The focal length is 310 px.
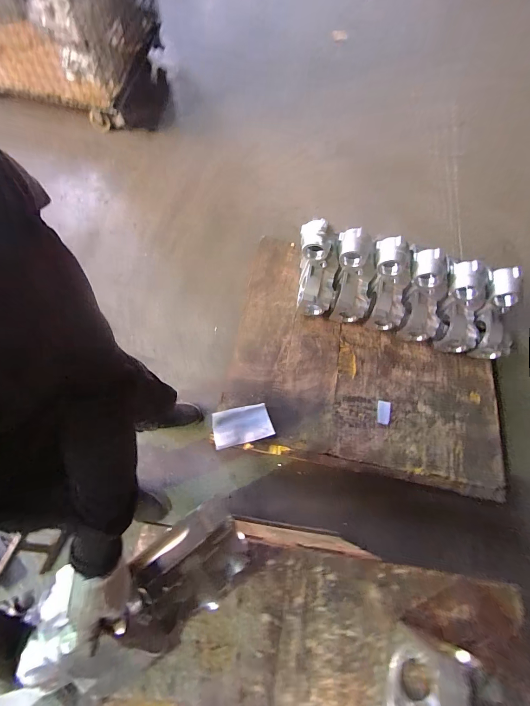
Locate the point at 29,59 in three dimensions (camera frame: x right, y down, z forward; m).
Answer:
(-1.305, -1.632, 1.713)

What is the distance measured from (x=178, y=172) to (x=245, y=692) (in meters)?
2.526

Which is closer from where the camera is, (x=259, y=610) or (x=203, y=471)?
(x=259, y=610)

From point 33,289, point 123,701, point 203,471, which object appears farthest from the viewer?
point 203,471

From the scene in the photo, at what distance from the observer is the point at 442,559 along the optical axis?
127.1 cm

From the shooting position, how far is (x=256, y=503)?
1461 millimetres

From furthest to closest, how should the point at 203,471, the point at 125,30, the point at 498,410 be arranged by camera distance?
the point at 125,30, the point at 498,410, the point at 203,471

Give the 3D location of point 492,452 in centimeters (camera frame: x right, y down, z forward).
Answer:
(102.7, 44.9, 139.2)

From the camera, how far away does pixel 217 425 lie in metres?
1.297

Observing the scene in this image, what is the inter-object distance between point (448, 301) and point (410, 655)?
4.371ft

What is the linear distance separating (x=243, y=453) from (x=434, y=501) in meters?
1.038

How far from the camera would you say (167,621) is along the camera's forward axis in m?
0.606

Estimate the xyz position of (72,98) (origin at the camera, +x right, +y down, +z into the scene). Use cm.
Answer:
(-112.6, -149.0, 180.6)

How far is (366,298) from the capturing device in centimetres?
149.1

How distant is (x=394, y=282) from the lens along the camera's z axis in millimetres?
1430

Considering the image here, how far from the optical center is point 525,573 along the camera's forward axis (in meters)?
1.258

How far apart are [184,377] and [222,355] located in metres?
0.211

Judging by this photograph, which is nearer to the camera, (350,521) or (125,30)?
(350,521)

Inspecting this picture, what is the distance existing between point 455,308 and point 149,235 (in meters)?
1.677

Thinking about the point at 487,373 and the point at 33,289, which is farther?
the point at 487,373

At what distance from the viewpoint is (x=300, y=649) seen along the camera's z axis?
0.741 meters

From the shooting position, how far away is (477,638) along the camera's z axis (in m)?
0.760

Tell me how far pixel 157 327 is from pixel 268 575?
46.86 inches
